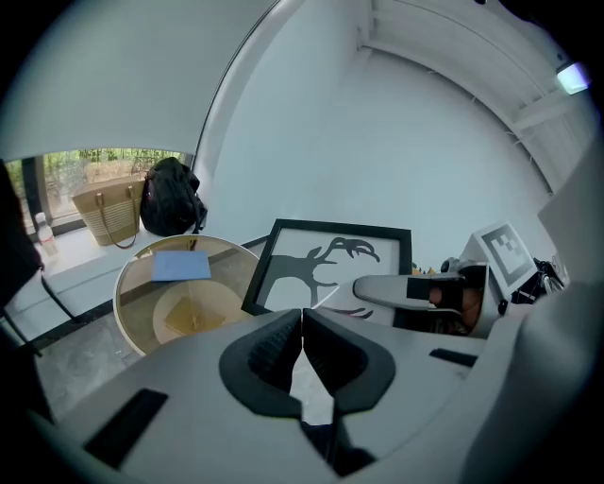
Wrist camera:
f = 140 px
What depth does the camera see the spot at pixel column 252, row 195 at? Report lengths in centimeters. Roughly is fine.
Looks like 114 centimeters.
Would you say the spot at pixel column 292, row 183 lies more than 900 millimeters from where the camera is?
yes
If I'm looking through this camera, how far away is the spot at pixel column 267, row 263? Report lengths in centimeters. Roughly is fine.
I'd estimate 21 centimeters.
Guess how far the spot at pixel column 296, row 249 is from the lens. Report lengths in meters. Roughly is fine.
Maybe 0.21 meters.
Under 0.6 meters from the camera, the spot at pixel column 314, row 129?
no
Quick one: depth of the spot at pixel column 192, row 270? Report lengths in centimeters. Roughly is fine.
Its depth is about 49 centimeters.
